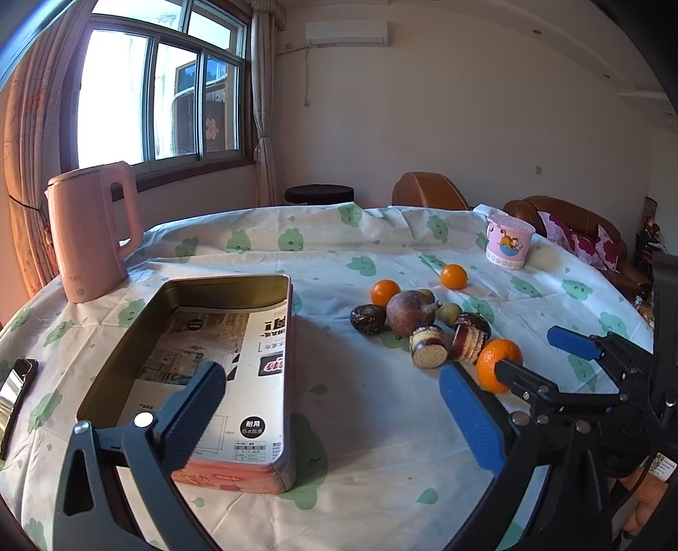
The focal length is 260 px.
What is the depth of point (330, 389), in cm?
19.5
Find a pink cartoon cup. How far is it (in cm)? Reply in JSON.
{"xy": [509, 236], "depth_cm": 37.9}
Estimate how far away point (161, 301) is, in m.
0.238
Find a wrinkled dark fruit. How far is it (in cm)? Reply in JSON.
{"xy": [368, 318], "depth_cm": 24.4}
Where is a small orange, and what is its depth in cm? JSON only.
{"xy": [500, 349], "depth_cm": 17.2}
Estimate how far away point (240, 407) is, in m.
0.173
